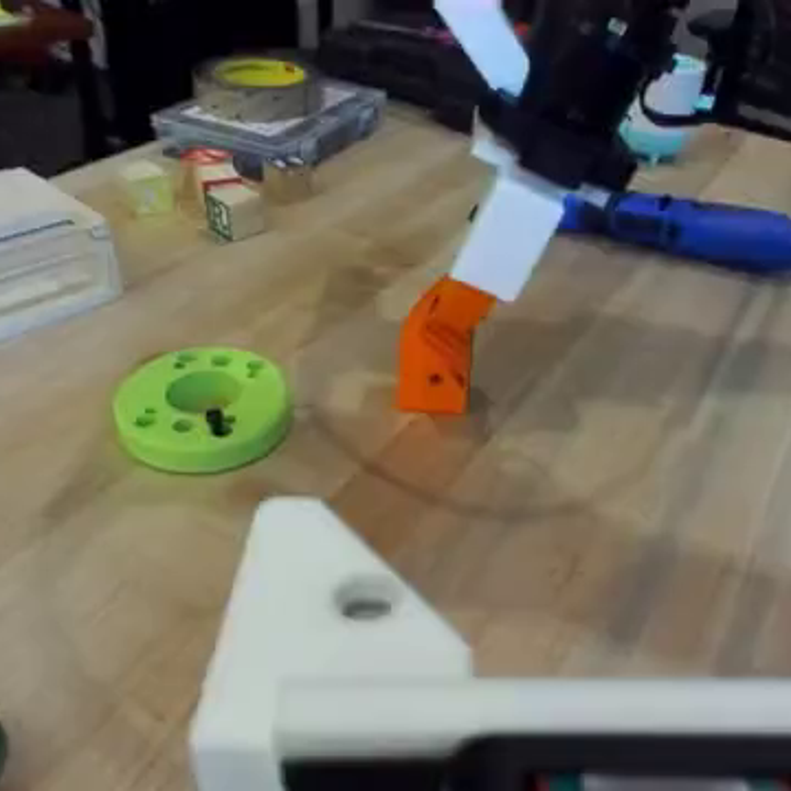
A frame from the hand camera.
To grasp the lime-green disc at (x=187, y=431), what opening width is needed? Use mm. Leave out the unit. 87
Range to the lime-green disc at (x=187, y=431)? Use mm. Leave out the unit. 393
